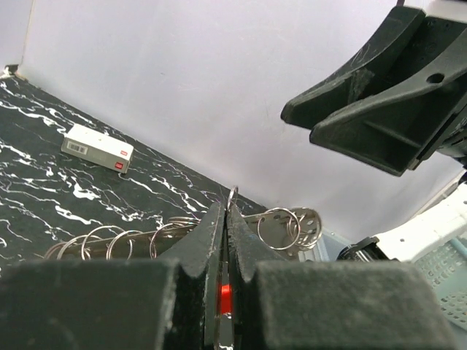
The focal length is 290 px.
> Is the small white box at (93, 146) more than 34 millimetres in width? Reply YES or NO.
YES.
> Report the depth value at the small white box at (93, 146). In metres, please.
0.496
